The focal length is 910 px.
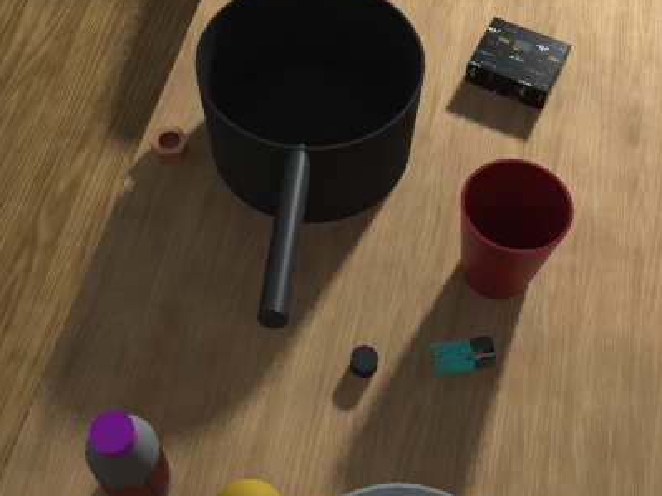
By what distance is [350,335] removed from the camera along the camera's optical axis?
0.79 m

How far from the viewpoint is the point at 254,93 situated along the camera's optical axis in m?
0.92

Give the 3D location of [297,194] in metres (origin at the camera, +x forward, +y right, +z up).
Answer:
(0.713, -0.026, 0.041)

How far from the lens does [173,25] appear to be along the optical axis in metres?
1.86

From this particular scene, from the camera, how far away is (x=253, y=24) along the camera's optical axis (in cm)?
86.9

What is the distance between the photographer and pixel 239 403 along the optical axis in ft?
2.47

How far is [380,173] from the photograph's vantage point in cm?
81.4

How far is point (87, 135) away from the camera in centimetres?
171.3

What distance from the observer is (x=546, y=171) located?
75.1cm

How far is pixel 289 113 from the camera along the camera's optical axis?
0.91m
